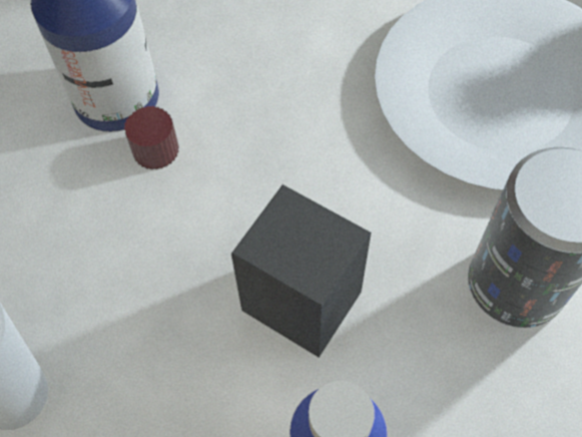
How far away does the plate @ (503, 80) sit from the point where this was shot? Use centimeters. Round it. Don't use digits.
sixty-one centimetres
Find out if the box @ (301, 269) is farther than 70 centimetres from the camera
no
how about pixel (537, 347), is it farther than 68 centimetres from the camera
no
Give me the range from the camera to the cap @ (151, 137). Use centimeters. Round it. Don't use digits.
fifty-six centimetres
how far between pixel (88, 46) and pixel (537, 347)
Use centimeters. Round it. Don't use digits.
thirty-five centimetres
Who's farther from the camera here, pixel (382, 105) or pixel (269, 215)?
pixel (382, 105)
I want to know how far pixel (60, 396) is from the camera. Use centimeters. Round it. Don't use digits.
fifty centimetres
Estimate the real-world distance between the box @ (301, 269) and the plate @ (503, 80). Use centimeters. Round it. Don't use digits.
twenty-seven centimetres
